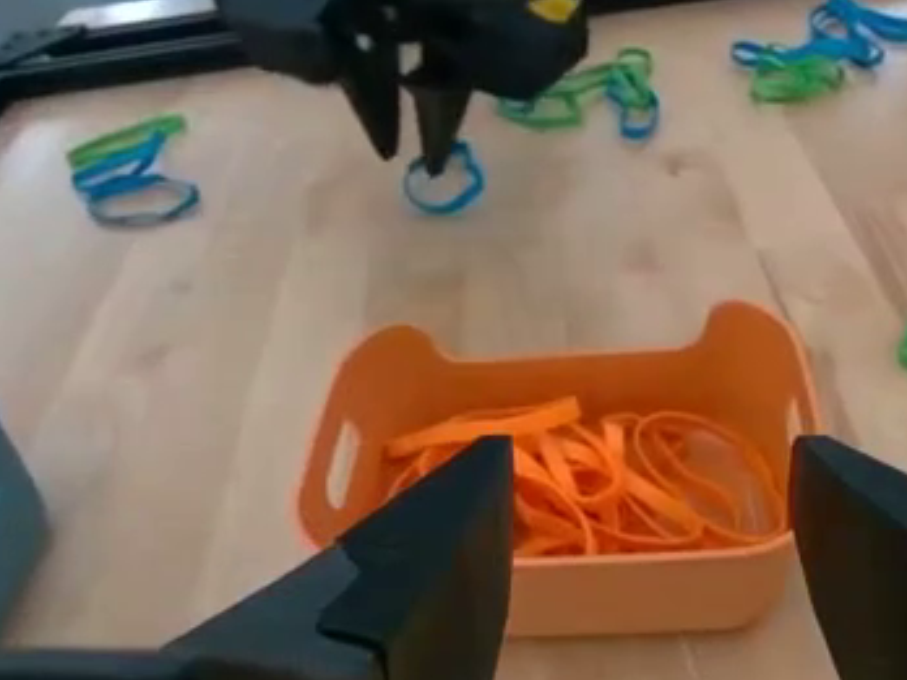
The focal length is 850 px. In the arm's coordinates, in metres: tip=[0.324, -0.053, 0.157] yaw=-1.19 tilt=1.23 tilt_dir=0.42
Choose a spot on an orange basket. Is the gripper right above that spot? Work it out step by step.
Orange basket: pixel (736, 381)
Where the gripper would land: below the picture
Offset right in the picture ≈ 0.031 m
Offset up in the picture ≈ 0.150 m
Picture right, in the arm's axes = (cos(yaw), sin(yaw)) = (cos(-1.19), sin(-1.19)) = (0.372, -0.928)
Picture up, in the arm's axes = (-sin(yaw), cos(yaw)) = (0.928, 0.372)
Move = offset right × picture right + offset up × picture up = 0.031 × (0.372, -0.928) + 0.150 × (0.928, 0.372) = (0.151, 0.027) m
New position = tip + move = (0.324, -0.053) + (0.151, 0.027) = (0.475, -0.026) m
Distance to move = √(0.151² + 0.027²) = 0.153 m
Lined up (within 0.02 m)? 0.153 ≥ 0.02, so no
